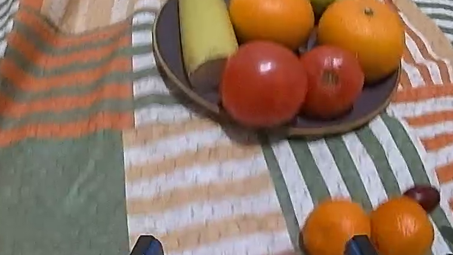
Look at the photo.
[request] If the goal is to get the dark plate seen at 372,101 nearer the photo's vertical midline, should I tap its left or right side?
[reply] right
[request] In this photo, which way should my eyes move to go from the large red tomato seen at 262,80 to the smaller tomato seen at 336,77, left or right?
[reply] right
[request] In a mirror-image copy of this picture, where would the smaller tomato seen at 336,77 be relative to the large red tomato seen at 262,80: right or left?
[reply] left
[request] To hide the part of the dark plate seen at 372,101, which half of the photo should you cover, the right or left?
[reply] right
